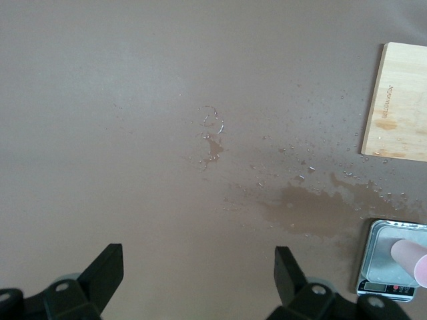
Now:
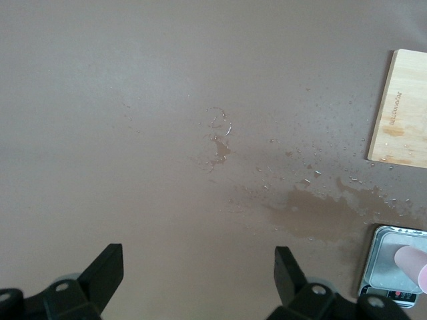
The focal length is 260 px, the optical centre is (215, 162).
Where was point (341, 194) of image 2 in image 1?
[336, 189]
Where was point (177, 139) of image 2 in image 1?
[169, 138]
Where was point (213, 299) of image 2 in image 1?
[210, 298]
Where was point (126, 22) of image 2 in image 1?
[115, 23]
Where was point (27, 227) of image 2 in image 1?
[23, 230]
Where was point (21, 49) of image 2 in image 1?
[11, 52]
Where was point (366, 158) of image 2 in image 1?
[360, 152]
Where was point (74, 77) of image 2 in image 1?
[65, 79]
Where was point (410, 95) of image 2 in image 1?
[402, 88]
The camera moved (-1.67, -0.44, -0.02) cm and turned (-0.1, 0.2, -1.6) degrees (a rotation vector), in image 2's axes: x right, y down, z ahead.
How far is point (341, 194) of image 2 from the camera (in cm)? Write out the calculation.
Same point in image 1: (336, 189)
Lens distortion: small
Corrected for the turn = (336, 189) rotated by (0.1, -0.2, 1.6) degrees = (334, 192)
Parallax in x = 334 - 341 = -7 px, too small to triangulate
Depth by eye ≈ 60.3 cm
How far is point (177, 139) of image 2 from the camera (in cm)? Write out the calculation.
Same point in image 1: (169, 138)
Lens distortion: small
Corrected for the turn = (169, 138) rotated by (0.1, -0.2, 1.6) degrees = (169, 136)
Parallax in x = 169 - 177 = -8 px, too small to triangulate
Depth by eye ≈ 57.5 cm
